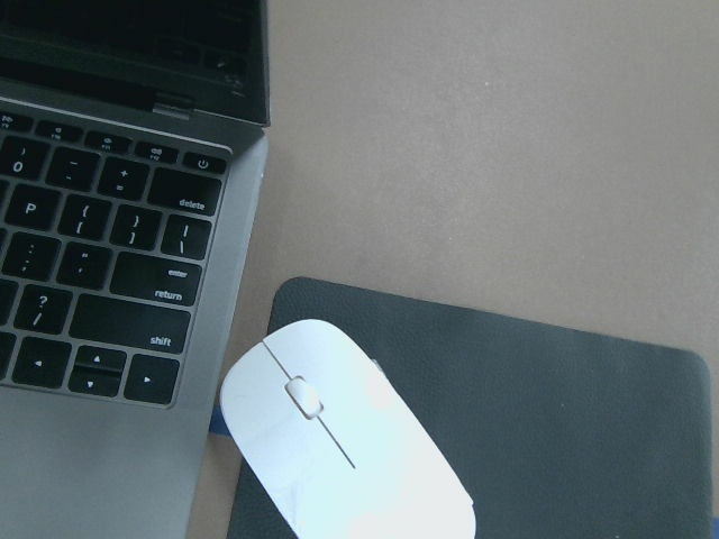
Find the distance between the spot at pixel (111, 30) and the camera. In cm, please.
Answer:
16.4 cm.
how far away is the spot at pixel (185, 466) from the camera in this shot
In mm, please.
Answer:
193 mm.
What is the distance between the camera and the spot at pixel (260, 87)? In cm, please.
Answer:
18.1 cm.
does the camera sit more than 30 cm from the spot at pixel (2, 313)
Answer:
No.
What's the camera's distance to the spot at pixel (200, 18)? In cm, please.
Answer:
14.6 cm.
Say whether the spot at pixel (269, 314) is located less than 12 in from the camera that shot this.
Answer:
Yes.
